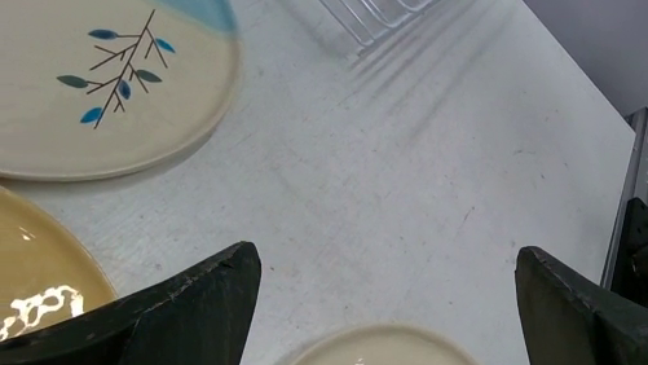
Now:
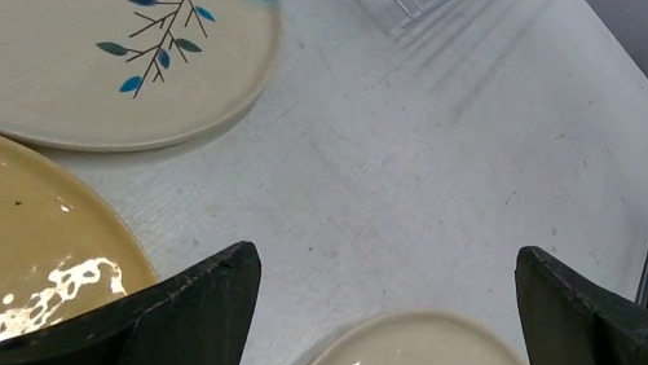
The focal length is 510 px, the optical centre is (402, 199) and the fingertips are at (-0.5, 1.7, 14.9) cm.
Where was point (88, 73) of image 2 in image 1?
[49, 106]
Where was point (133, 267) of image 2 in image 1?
[96, 292]
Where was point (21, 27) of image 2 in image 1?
out of view
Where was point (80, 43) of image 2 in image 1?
[41, 77]
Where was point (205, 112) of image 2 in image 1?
[167, 139]
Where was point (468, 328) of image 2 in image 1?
[430, 339]
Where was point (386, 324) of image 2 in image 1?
[348, 338]
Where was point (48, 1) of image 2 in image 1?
[8, 38]
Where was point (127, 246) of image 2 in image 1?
[89, 272]
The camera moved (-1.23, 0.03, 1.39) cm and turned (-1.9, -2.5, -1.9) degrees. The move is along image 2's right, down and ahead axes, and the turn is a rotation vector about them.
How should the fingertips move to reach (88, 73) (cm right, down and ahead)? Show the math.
In image 1: (49, 106)
Lens distortion: small
Corrected for the turn = (49, 106) rotated by (1.9, 2.5, 1.9) degrees = (82, 80)
Disparity in y = 80 - 73 = 7 px, too small to triangulate
Depth ≈ 25.0 cm
Right of the camera ≈ -15.6 cm
Down from the camera ≈ -6.3 cm
From the fingertips = (right, down, depth) - fingertips = (-15.6, -6.3, 25.0) - (-0.5, 1.7, 14.9) = (-15.1, -8.0, 10.1) cm
Would the fingertips close on that exact spot? no
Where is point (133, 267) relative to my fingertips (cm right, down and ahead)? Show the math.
In image 1: (96, 292)
Lens distortion: small
Corrected for the turn = (96, 292) rotated by (1.9, 2.5, 1.9) degrees = (124, 263)
Disparity in x = 124 - 133 = -9 px, too small to triangulate
Depth ≈ 22.2 cm
Right of the camera = (x - centre x) · depth / focal length = (133 - 402) · 22.2 / 510 = -11.7 cm
Down from the camera = (y - centre y) · depth / focal length = (267 - 199) · 22.2 / 510 = 3.0 cm
From the fingertips = (right, down, depth) - fingertips = (-11.7, 3.0, 22.2) - (-0.5, 1.7, 14.9) = (-11.2, 1.3, 7.3) cm
Would the fingertips close on that exact spot? no
